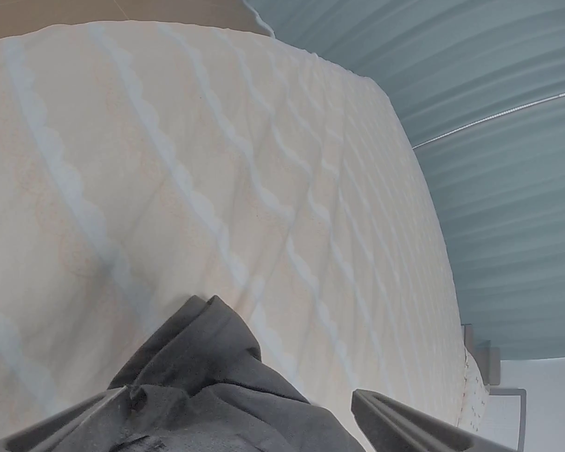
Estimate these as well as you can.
(1) distance from the spot at pixel x=240, y=326 to the spot at pixel x=21, y=345, in cm? Round it. Digits only.
Solution: 13
(2) How much distance separates the camera from the spot at pixel x=342, y=154, in cm? Round it. Digits only.
Solution: 41
(3) Work out how far the spot at pixel x=21, y=345 is from the camera's viewpoint. [cm] Round it. Digits only.
Solution: 7
(4) I want the one farther from the camera, the spot at pixel x=384, y=262 or the spot at pixel x=261, y=163.
Solution: spot at pixel x=384, y=262
(5) I want to know how far the spot at pixel x=240, y=326 is from the camera. [cm] Round it. Digits only.
Solution: 15
